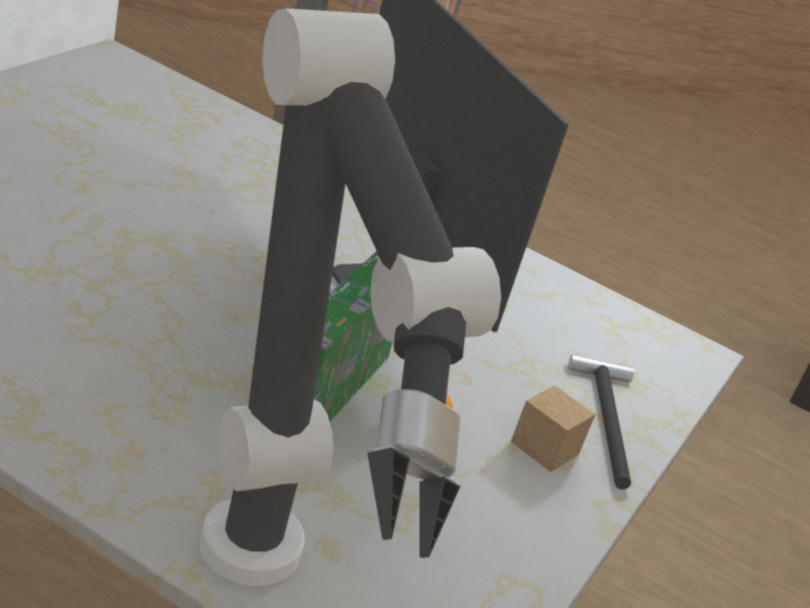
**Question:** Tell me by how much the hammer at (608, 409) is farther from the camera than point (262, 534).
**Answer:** 0.48 m.

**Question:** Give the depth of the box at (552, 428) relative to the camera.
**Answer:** 1.86 m.

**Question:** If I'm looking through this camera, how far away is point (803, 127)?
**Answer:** 5.58 m.

